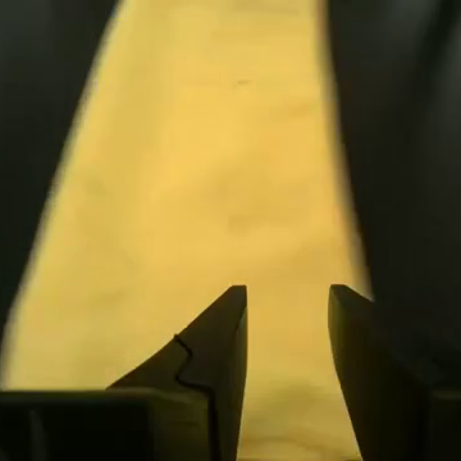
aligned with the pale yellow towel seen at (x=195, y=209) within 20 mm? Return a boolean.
False
